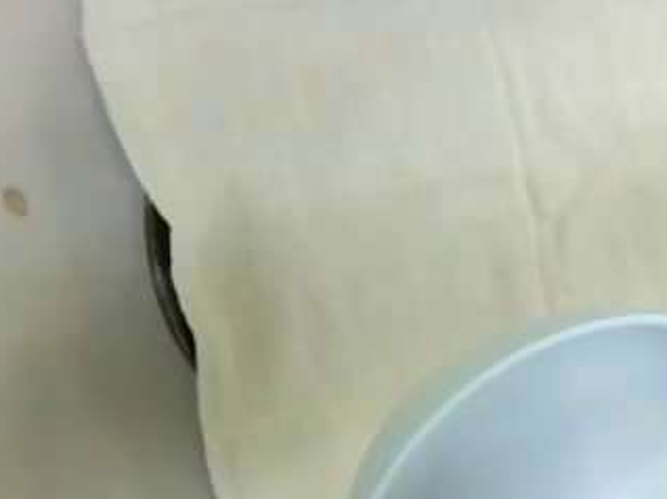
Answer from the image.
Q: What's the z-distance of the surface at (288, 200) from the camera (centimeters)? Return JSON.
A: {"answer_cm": 38.5}
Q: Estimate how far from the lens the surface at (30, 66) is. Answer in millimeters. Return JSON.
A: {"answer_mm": 351}
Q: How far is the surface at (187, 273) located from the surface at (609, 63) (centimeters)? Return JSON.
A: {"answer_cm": 28.4}
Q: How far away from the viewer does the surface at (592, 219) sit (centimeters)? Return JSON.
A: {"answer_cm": 44.9}
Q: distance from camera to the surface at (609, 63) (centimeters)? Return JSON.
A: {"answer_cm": 44.4}
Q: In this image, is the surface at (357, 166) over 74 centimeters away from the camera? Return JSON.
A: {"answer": false}
